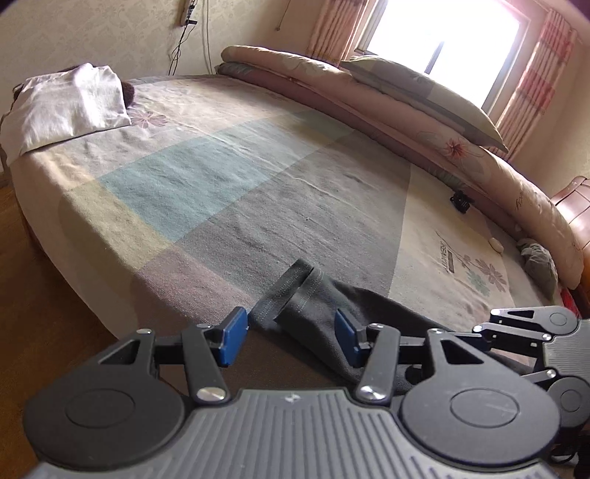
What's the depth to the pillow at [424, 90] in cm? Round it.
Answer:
The camera is 81 centimetres from the pillow at [424, 90].
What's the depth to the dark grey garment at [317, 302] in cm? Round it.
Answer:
The camera is 26 centimetres from the dark grey garment at [317, 302].
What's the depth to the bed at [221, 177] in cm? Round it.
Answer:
The camera is 40 centimetres from the bed at [221, 177].
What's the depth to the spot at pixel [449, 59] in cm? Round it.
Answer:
The camera is 183 centimetres from the spot at pixel [449, 59].
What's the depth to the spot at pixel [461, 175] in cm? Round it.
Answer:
The camera is 84 centimetres from the spot at pixel [461, 175].
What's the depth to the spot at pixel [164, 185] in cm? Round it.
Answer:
The camera is 34 centimetres from the spot at pixel [164, 185].
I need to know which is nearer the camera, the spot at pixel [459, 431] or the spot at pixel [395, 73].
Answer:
The closer one is the spot at pixel [459, 431].
